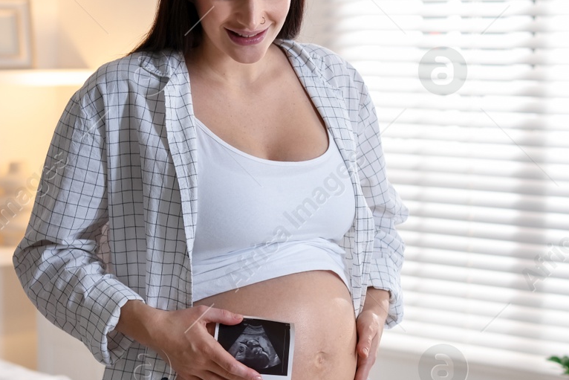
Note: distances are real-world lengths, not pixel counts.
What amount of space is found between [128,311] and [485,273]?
2.23 m

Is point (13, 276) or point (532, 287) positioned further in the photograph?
point (13, 276)

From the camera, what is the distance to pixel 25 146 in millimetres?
4540

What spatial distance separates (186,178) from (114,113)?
13cm

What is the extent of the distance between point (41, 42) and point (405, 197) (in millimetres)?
1813

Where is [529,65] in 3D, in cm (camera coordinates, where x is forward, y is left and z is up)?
(329, -71, 36)

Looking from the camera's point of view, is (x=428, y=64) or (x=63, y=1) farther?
(x=63, y=1)

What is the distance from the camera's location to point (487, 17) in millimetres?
3359

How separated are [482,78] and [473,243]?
19.6 inches

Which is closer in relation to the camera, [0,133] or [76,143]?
[76,143]

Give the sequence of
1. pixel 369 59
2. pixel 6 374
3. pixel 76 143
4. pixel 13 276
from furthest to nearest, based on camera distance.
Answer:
pixel 13 276 → pixel 369 59 → pixel 6 374 → pixel 76 143

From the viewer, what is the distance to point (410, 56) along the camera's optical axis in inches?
139

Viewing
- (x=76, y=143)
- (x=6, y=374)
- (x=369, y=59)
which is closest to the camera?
(x=76, y=143)

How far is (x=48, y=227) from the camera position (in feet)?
4.50

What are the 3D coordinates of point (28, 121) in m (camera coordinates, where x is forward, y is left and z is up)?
(4.54, 1.02, 0.27)

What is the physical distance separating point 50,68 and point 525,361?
2.35 m

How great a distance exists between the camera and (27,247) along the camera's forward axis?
1.41 meters

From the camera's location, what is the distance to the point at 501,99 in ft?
11.0

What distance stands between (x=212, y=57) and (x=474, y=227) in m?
2.05

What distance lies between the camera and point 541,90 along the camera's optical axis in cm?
326

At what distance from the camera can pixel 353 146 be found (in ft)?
5.04

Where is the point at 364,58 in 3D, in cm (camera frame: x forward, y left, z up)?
(367, -26, 43)

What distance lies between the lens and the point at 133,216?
140 centimetres
